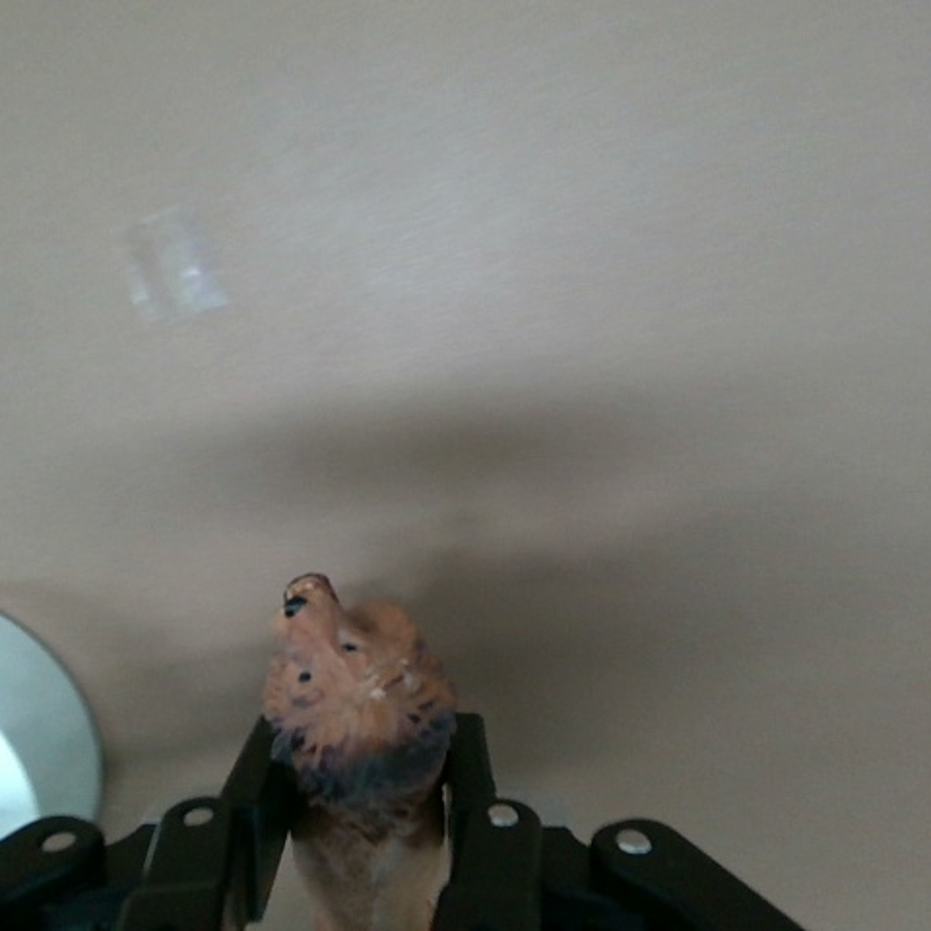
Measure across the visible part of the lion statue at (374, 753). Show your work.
Real size: about 3.3 cm
Endpoints: (274, 749), (446, 756)
Size in pixels = sqrt((446 - 274)^2 + (756 - 749)^2) = 172 px
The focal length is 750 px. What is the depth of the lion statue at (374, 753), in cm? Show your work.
Distance = focal length * real size / size in pixels = 750 * 3.3 / 172 = 14.4 cm
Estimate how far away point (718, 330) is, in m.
0.207
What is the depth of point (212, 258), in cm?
20.7
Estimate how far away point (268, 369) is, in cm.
21.2
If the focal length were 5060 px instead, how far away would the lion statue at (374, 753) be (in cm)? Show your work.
Distance = focal length * real size / size in pixels = 5060 * 3.3 / 172 = 97.1 cm
